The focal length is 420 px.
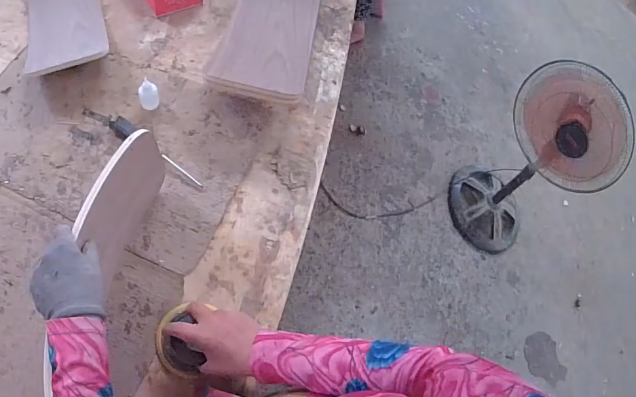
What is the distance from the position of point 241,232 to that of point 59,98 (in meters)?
0.444

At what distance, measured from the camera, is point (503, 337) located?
1553mm

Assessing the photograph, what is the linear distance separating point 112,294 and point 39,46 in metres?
0.545

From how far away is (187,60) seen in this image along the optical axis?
0.785 metres

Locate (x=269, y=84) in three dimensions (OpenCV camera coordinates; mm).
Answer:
(-76, -193, 693)

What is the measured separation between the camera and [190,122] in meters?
0.724

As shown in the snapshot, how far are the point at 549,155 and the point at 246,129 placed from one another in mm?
1036

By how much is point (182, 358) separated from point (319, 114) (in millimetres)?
509

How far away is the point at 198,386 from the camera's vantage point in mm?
547

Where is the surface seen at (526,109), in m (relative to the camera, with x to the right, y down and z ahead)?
(0.726, -0.293, 1.267)

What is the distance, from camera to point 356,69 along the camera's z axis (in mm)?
1899

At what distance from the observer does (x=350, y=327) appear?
4.664 feet

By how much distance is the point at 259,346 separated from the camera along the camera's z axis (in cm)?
47.3

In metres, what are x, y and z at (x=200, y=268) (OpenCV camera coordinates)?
(-0.181, 0.109, 0.623)

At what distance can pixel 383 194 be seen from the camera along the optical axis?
5.579 ft

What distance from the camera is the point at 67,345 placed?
13.35 inches
